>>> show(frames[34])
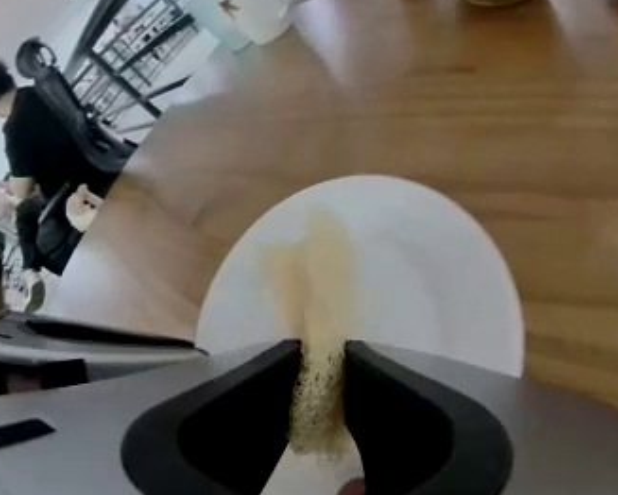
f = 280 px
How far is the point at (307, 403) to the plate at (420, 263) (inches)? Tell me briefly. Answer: Just about 2.8 inches.
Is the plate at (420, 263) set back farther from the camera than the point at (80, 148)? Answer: No
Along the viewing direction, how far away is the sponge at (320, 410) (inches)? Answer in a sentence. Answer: The sponge at (320, 410) sits about 4.2 inches away.
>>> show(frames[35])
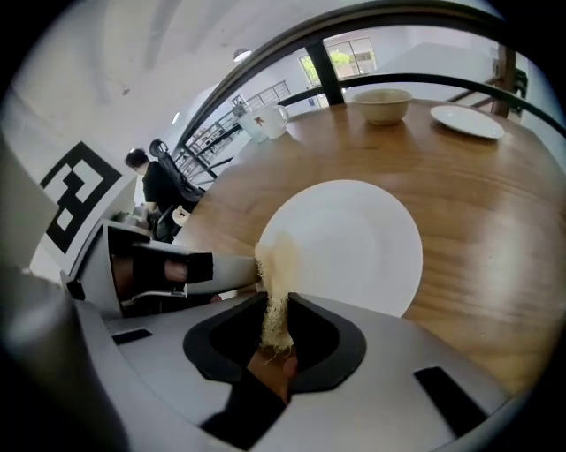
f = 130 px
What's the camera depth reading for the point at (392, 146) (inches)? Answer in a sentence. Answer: It's about 5.7 inches away.
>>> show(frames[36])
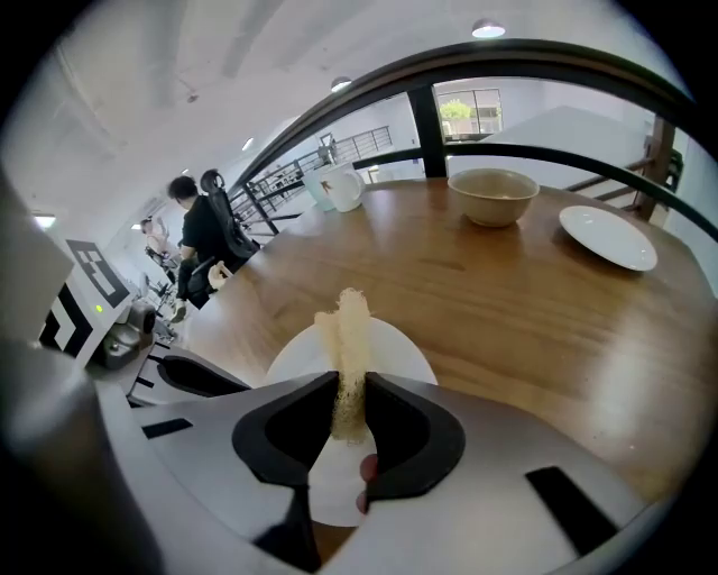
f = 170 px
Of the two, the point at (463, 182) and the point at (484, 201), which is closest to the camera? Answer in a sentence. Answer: The point at (484, 201) is nearer.
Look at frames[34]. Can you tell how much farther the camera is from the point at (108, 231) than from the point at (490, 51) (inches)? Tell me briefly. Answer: 7.4 inches more distance.
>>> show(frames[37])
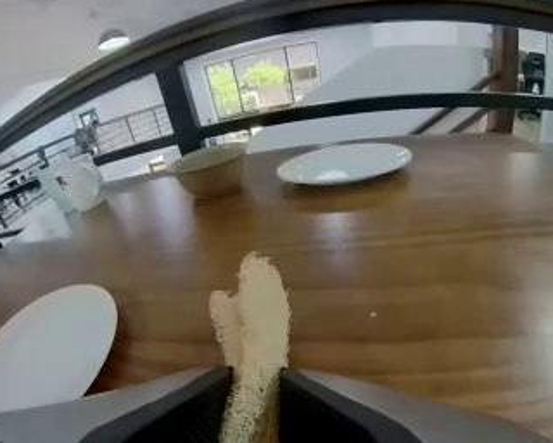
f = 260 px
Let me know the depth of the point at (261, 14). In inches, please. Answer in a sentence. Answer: The camera is 16.6 inches from the point at (261, 14).
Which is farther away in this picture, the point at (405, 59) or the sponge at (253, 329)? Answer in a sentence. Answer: That would be the point at (405, 59).
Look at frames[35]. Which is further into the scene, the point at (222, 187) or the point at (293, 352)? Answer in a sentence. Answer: My answer is the point at (222, 187).
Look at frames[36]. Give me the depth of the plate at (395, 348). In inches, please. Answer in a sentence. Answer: Its depth is about 4.8 inches.
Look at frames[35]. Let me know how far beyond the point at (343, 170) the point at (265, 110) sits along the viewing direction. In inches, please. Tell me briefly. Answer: Estimated 4.3 inches.
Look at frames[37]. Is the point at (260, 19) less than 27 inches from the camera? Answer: Yes
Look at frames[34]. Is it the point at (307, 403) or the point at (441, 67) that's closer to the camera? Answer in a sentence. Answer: The nearer one is the point at (307, 403).
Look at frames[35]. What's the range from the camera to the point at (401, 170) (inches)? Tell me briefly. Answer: 4.8 inches or so.
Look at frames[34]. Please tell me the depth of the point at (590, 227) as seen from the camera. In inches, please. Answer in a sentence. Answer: Its depth is about 3.4 inches.
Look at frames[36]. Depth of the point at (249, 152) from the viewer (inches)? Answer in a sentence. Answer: The point at (249, 152) sits about 125.5 inches away.
